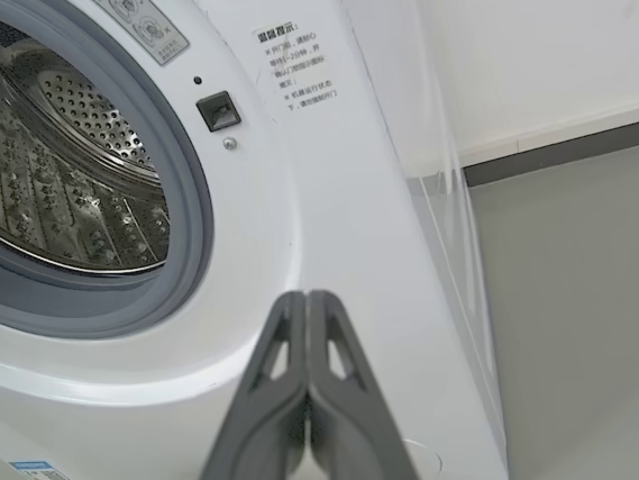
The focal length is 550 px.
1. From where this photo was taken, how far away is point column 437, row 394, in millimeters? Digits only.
474
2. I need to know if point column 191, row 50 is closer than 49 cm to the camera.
yes
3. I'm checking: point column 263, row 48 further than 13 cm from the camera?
yes
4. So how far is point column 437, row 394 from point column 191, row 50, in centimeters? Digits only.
33.5
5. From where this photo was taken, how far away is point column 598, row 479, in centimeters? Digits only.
55.5
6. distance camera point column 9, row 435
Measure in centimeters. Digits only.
63.7
